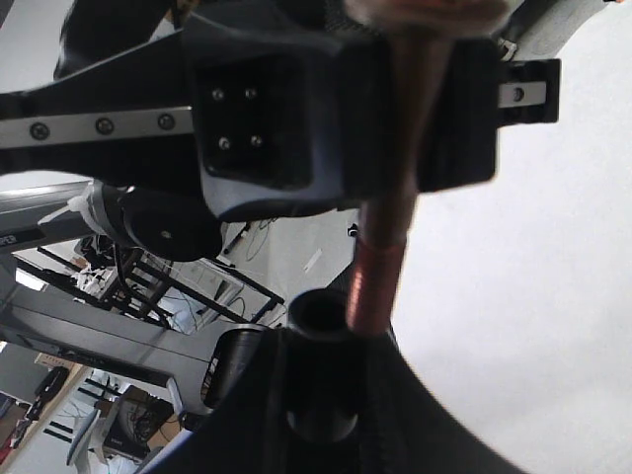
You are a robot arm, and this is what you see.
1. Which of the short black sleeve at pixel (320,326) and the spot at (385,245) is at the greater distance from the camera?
The short black sleeve at pixel (320,326) is deeper.
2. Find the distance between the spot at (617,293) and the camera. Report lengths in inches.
13.7 inches or so.
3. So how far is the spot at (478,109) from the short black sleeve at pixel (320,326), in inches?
They're about 2.2 inches apart.
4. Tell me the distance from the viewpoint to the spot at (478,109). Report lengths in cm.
The camera is 7.8 centimeters from the spot at (478,109).
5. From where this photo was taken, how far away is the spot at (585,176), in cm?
It's 43.2 centimeters away.
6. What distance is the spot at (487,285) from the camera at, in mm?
I'd say 453 millimeters.
